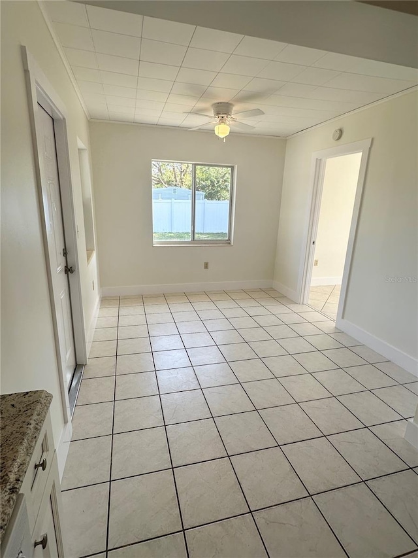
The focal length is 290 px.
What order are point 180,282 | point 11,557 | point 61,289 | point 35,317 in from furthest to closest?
point 180,282, point 61,289, point 35,317, point 11,557

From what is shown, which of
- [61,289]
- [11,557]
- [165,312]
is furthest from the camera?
[165,312]

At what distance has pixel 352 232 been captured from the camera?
10.5 feet

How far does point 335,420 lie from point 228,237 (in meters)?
3.30

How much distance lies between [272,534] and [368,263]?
8.50 ft

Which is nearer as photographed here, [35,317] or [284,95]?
[35,317]

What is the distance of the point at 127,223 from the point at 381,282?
334 centimetres

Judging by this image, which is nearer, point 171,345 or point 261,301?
point 171,345

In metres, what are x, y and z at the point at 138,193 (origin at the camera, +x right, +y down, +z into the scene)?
(-1.02, -1.23, 4.16)

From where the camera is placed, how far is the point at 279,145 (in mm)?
4500

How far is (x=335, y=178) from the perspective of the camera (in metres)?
4.84

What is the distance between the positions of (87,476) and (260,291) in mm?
3780

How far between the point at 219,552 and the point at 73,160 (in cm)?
289

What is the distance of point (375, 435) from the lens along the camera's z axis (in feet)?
6.30

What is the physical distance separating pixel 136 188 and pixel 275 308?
2655mm

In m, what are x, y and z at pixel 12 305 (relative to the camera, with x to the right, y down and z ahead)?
(-0.76, 0.10, 1.10)

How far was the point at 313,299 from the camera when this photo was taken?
461cm

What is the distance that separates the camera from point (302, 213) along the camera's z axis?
4.16 metres

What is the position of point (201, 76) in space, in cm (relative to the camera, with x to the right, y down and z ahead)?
(-6, -162, 229)

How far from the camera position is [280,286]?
486cm

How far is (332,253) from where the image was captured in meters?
5.27

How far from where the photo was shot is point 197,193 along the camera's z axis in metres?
4.50

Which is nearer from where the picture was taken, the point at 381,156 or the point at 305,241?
the point at 381,156
